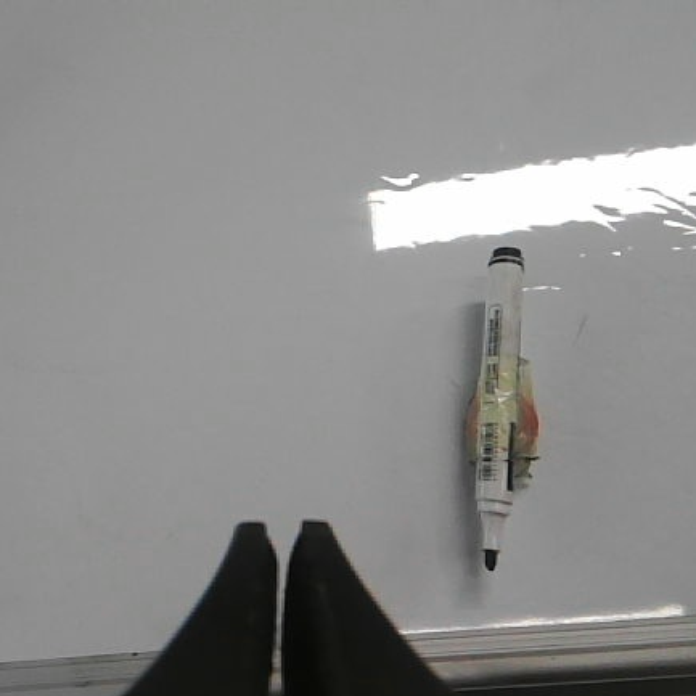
Query: How far is the marker from the end effector fingertips?
[A] 5.1 cm
[B] 50.7 cm
[C] 23.6 cm
[D] 11.0 cm
Result: [C] 23.6 cm
